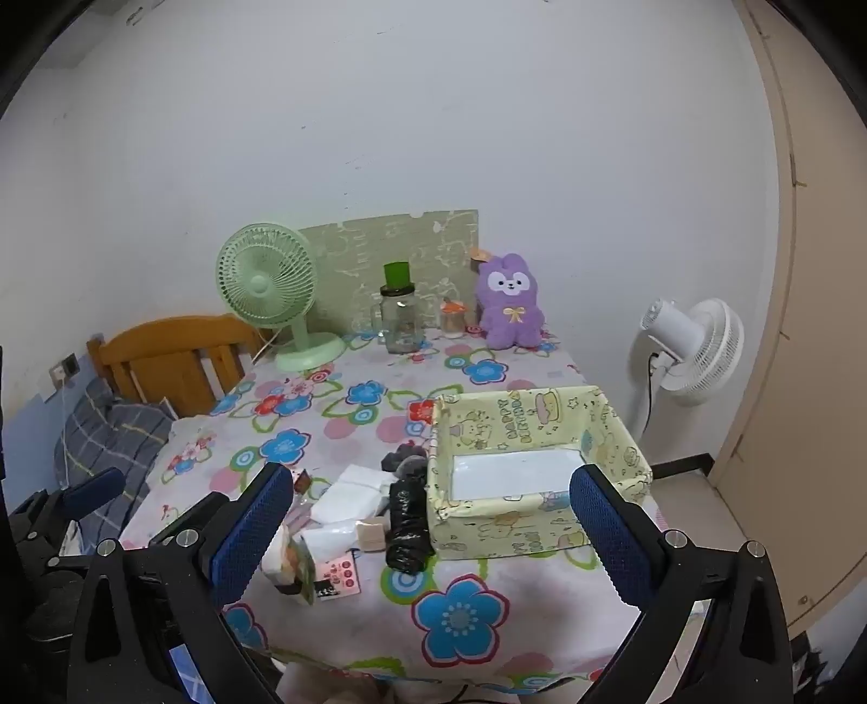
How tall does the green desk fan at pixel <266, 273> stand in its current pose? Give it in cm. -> 30.0 cm
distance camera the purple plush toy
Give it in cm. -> 67.2 cm
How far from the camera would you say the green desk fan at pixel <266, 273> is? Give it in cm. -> 53.8 cm
